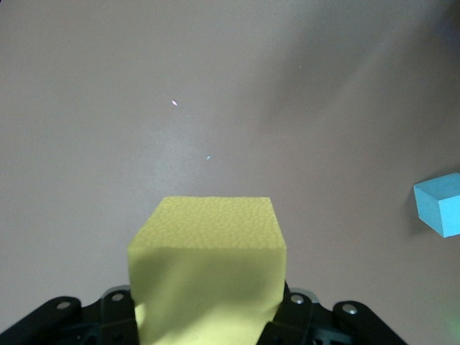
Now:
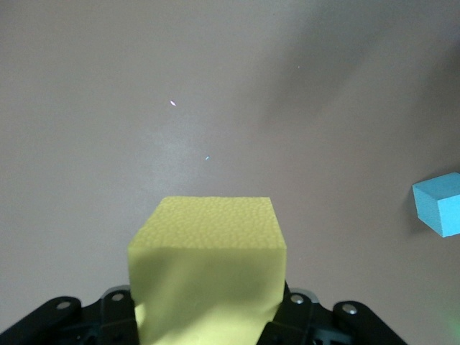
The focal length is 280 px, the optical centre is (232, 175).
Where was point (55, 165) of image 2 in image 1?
[56, 164]
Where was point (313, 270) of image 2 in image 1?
[314, 270]
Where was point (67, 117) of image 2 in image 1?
[68, 116]
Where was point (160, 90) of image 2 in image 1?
[162, 89]
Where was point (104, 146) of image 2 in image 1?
[105, 146]
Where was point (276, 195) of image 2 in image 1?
[277, 195]
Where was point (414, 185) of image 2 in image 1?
[415, 186]
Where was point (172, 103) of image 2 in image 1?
[174, 102]
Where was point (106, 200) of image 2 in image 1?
[107, 199]
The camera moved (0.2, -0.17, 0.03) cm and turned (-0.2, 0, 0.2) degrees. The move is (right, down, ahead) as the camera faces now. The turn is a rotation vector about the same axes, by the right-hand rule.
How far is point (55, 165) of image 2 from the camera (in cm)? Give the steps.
Same point in image 1: (56, 164)
Lens distortion: small
Without the rotation = (56, 164) rotated by (0.2, 0, -0.2) degrees = (56, 164)
Disparity in x = 56 - 55 = 1 px, too small to triangulate
Depth ≈ 43.0 cm
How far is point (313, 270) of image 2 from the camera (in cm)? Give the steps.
Same point in image 1: (314, 270)
Lens distortion: small
Without the rotation = (314, 270) rotated by (0.2, 0, -0.2) degrees = (314, 269)
Disparity in x = 314 - 313 = 1 px, too small to triangulate
Depth ≈ 47.2 cm
